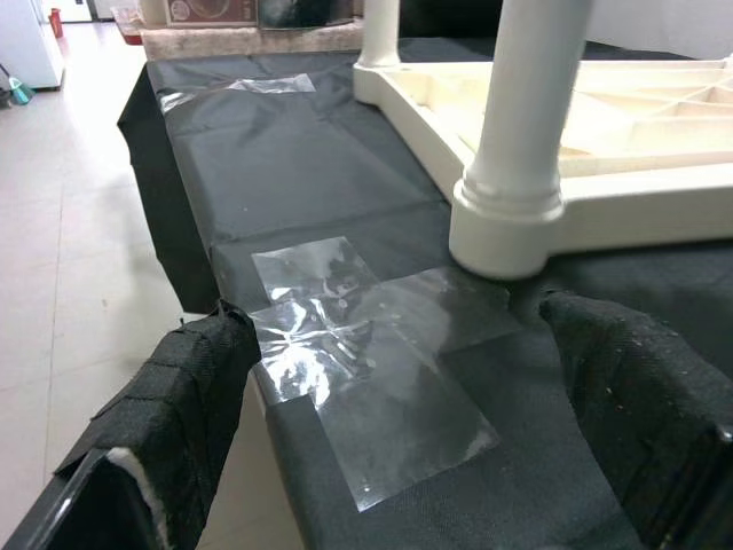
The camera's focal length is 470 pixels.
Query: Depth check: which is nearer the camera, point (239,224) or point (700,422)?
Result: point (700,422)
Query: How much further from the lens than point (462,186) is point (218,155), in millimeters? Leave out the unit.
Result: 136
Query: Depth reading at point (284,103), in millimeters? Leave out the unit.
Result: 497
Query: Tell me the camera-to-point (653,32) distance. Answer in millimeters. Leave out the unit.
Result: 860
